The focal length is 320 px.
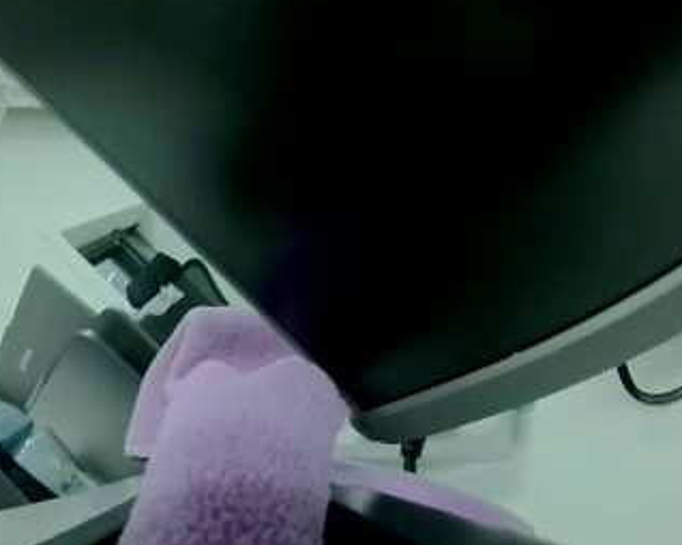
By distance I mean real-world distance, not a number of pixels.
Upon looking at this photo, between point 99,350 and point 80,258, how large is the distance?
1.719 meters

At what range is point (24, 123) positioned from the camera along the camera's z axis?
1719 millimetres

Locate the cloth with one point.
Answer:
(230, 498)

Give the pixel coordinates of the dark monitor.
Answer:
(462, 48)

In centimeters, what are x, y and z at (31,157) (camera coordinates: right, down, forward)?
(-210.2, -93.4, 158.2)

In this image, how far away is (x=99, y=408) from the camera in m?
0.311

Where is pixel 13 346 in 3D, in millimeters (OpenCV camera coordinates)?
(-710, 152, 464)

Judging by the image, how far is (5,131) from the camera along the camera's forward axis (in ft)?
4.882

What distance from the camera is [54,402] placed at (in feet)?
1.015

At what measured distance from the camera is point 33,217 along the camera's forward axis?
1333 millimetres

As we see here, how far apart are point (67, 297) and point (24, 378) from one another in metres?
0.333

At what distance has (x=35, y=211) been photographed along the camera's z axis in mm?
1372

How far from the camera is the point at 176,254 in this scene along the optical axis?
2729mm

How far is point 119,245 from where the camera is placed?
231.3cm
